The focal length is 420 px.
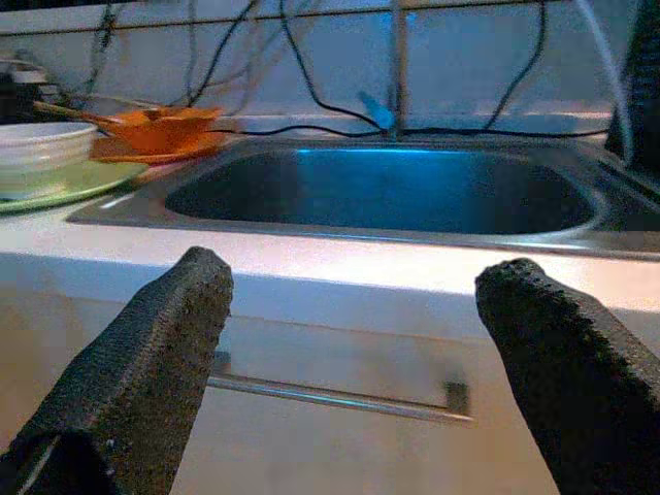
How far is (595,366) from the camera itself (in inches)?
2.56

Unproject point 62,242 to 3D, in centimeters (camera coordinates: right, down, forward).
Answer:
(-21.6, 0.0, 33.8)

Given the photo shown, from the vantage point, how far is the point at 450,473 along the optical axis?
0.317 metres

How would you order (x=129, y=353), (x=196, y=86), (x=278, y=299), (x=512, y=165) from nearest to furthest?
(x=129, y=353), (x=278, y=299), (x=512, y=165), (x=196, y=86)

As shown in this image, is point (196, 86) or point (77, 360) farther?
point (196, 86)

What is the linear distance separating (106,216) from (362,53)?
0.485 metres

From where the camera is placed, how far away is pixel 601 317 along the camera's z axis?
70mm

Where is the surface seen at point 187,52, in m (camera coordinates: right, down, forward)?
(-0.252, -0.342, 0.742)

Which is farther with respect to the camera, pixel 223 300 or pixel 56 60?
pixel 56 60

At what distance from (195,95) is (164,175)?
0.313 metres

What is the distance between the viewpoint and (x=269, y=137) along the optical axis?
0.730 meters

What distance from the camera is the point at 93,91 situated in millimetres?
836

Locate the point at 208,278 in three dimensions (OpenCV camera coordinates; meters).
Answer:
(-0.025, 0.008, 0.088)

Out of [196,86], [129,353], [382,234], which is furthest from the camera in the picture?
[196,86]

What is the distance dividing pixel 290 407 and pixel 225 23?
0.642 m

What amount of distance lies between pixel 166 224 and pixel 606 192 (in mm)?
419

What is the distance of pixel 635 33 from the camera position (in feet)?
1.583

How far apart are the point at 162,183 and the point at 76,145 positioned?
0.095 m

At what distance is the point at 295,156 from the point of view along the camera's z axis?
26.49 inches

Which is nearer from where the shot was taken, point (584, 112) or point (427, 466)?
point (427, 466)

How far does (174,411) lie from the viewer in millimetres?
71

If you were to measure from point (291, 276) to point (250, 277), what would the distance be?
28 mm

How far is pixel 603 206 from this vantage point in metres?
0.371
